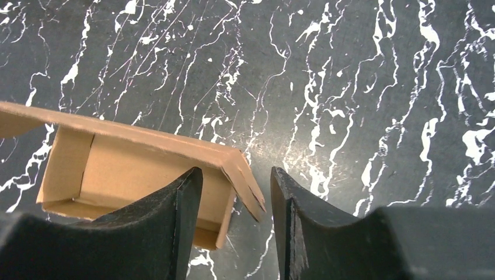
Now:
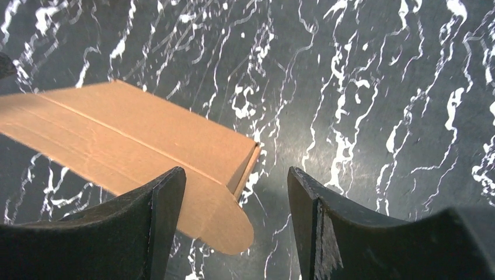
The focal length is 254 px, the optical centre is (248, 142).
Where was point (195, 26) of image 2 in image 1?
[157, 49]
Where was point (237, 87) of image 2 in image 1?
[205, 118]
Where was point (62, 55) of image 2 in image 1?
[3, 80]
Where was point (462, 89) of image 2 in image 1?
[436, 119]
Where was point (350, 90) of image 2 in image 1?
[324, 120]
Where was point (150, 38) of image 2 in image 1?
[107, 62]
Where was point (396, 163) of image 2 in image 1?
[372, 198]
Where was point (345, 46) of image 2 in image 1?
[319, 73]
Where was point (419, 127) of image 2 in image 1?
[395, 159]
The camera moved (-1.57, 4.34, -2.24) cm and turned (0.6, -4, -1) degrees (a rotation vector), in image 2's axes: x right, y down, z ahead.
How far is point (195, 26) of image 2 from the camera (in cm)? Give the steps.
In image 1: (157, 49)
Lens distortion: small
Without the rotation = (157, 49) rotated by (-0.6, 4, 1) degrees = (178, 53)
Disparity in y = 53 − 26 = 27 px
Pixels from centre = 53 − 142 = -89 px
Depth = (focal length × move down − pixels from centre × move ahead) / disparity = (254 × 4.34 − (-89) × (-2.24)) / 27 = (1102.36 − 199.36) / 27 = 903 / 27 = 33.4 cm
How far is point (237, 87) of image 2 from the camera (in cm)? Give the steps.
In image 1: (205, 118)
Lens distortion: small
Without the rotation = (205, 118) rotated by (-0.6, 4, 1) degrees = (223, 120)
Disparity in y = 120 − 87 = 33 px
Pixels from centre = 120 − 142 = -22 px
Depth = (focal length × move down − pixels from centre × move ahead) / disparity = (254 × 4.34 − (-22) × (-2.24)) / 33 = (1102.36 − 49.28) / 33 = 1053.08 / 33 = 31.9 cm
